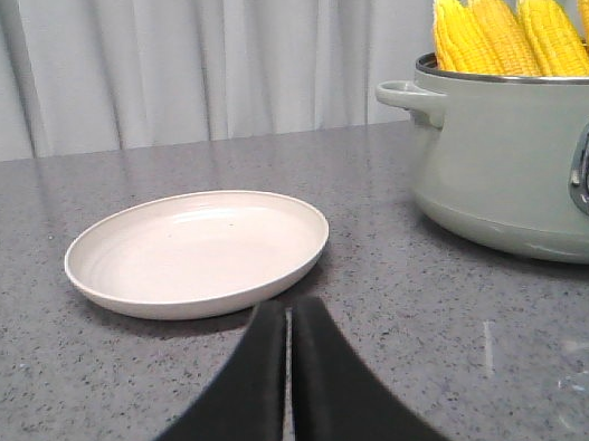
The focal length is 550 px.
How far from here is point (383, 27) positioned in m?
0.81

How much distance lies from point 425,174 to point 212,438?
1.263ft

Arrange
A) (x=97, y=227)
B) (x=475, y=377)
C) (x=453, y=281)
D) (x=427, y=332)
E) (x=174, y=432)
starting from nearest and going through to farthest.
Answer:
(x=174, y=432), (x=475, y=377), (x=427, y=332), (x=453, y=281), (x=97, y=227)

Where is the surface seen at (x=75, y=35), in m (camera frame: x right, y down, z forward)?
(-0.296, -0.251, 0.744)

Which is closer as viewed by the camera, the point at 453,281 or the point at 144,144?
the point at 453,281

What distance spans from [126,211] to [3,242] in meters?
0.13

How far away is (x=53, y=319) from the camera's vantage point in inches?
14.99

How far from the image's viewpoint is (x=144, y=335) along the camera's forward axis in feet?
1.16

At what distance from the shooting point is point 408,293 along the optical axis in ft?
1.26

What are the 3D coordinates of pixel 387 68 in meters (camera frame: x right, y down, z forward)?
(0.139, -0.228, 0.828)

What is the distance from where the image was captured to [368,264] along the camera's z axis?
424mm

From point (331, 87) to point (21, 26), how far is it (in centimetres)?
43.3

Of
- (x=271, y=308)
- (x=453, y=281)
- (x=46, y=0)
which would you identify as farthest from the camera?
(x=46, y=0)

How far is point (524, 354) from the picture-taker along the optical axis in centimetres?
31.6

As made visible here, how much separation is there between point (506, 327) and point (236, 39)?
57.6 centimetres

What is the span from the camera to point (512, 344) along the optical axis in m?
0.33

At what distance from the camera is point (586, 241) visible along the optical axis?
1.186 ft

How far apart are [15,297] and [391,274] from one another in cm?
27.8

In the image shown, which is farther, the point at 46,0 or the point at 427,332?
the point at 46,0

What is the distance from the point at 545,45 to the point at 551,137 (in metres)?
0.18

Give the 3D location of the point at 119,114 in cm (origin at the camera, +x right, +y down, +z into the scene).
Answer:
(-25.5, -15.5, 80.3)

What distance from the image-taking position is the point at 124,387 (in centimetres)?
31.0
